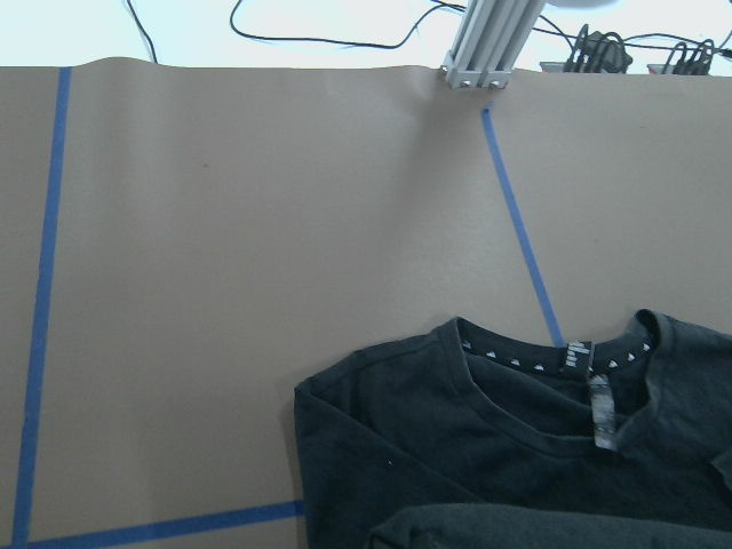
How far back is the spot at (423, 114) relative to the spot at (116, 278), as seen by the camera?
12.5 cm
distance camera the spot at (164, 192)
44.8 cm
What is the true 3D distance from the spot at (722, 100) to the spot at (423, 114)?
37.9 cm
